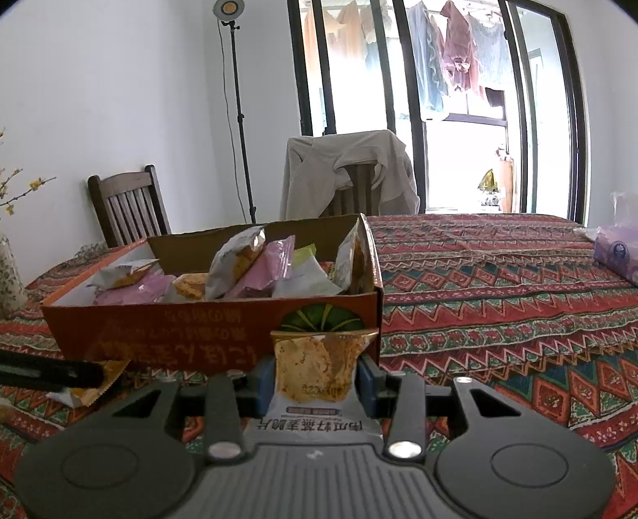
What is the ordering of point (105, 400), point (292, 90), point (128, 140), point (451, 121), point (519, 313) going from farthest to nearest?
point (451, 121), point (292, 90), point (128, 140), point (519, 313), point (105, 400)

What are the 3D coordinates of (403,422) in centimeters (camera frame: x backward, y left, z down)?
(-6.4, -2.0, 3.8)

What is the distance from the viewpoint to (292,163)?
119.2 centimetres

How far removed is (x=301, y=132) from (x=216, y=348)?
74.96 inches

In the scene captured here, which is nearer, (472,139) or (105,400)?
(105,400)

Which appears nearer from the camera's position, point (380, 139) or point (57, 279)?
point (57, 279)

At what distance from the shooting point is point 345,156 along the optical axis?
1.15 m

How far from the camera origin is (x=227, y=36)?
1.49 meters

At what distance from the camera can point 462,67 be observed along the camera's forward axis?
2.32 m

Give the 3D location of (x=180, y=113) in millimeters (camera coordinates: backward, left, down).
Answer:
(-1407, 741, -804)

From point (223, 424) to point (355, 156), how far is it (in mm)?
1178

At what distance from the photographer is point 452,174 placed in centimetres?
331.9

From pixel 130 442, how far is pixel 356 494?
0.05 meters

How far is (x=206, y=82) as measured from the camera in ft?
5.56

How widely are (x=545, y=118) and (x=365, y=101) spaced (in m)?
1.54

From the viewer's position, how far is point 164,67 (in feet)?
3.90

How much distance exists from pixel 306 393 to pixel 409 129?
213.1cm

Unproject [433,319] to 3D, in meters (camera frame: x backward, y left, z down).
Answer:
(-0.268, -0.107, 0.054)

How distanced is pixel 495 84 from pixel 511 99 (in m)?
0.81

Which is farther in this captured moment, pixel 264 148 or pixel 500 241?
pixel 264 148

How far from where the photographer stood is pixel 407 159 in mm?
1100

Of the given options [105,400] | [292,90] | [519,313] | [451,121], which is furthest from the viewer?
[451,121]

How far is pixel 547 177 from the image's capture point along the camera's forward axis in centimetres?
196.0
